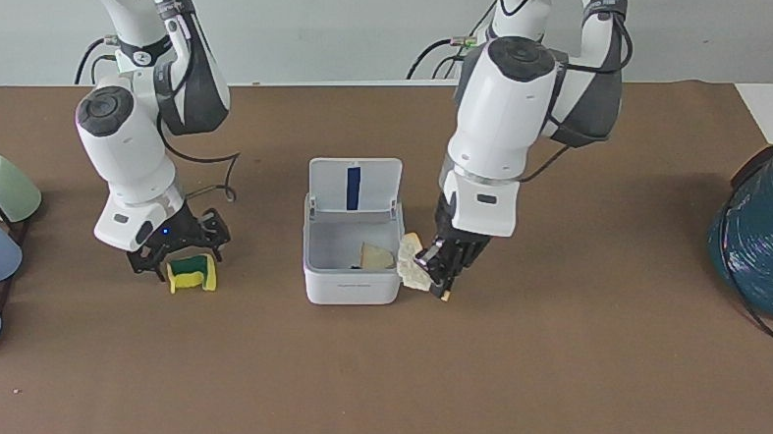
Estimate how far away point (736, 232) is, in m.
0.948
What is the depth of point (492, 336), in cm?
92.9
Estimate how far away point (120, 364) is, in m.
0.892
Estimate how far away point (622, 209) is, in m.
1.072
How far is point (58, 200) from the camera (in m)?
1.060
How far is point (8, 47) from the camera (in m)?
1.911
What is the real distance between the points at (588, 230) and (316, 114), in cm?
54.9
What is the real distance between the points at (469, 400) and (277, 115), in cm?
64.3
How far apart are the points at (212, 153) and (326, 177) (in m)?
0.335
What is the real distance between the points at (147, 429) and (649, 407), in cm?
71.6
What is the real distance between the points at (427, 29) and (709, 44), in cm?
96.7
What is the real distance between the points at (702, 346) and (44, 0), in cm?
183.9
